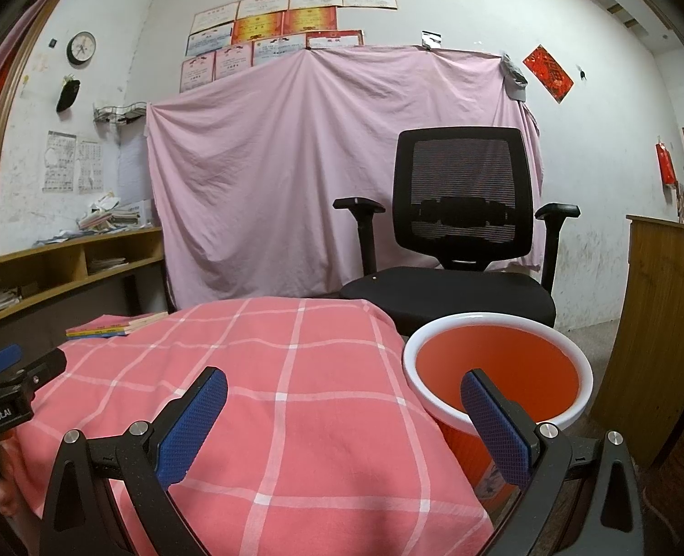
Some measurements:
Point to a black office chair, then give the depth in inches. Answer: (457, 239), 33.9 inches
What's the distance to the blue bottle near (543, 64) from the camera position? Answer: No blue bottle in this image
